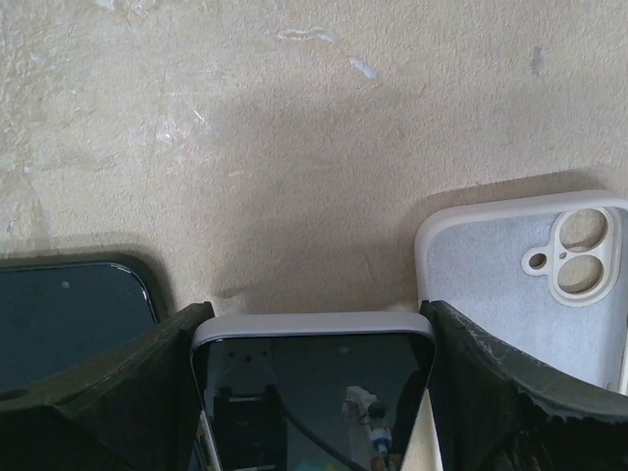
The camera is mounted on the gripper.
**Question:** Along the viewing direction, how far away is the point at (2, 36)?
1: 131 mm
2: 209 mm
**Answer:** 1

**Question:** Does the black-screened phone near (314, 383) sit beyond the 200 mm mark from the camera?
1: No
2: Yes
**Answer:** 1

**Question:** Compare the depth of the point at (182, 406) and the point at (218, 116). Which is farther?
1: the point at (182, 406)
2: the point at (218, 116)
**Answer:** 2

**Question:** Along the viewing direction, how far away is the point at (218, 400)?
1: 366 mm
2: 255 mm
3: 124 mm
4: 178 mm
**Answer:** 3

